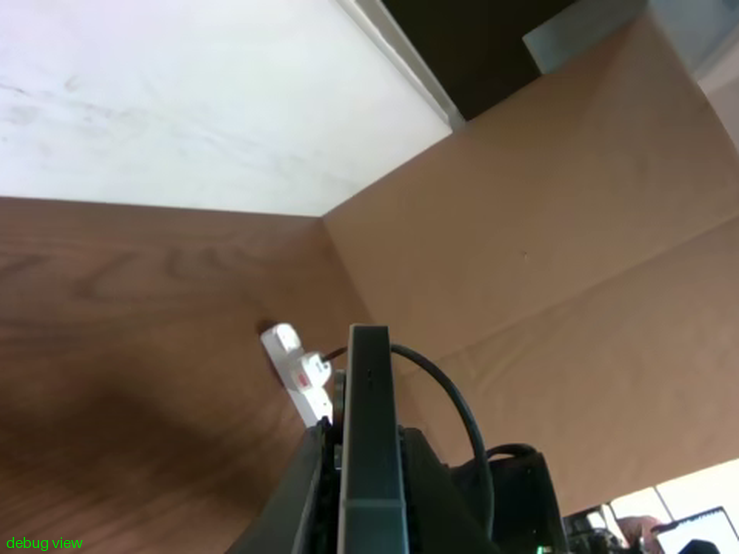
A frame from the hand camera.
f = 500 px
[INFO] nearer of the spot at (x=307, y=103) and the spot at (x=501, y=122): spot at (x=307, y=103)
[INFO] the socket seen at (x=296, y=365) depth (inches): 28.4
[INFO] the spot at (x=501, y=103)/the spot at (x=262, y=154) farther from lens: spot at (x=501, y=103)
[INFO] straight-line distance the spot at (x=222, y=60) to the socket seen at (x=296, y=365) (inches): 16.5
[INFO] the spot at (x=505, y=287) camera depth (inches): 40.6
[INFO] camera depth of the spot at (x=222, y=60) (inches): 18.1
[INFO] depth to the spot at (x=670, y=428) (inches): 37.1
